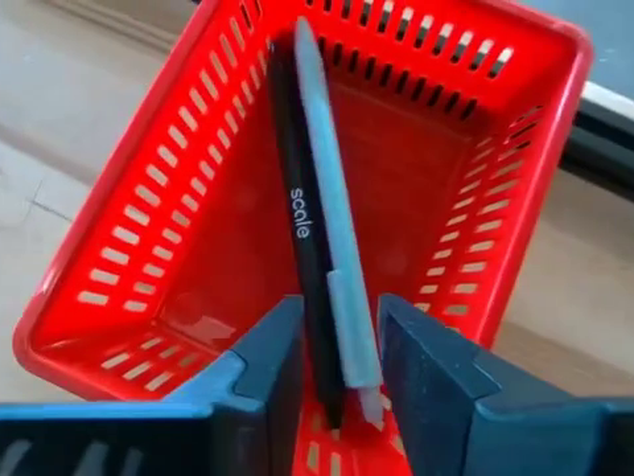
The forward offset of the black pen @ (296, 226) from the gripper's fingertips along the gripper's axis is 4.7 centimeters.
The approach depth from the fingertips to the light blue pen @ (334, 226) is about 4.1 centimeters.
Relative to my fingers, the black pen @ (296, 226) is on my left.
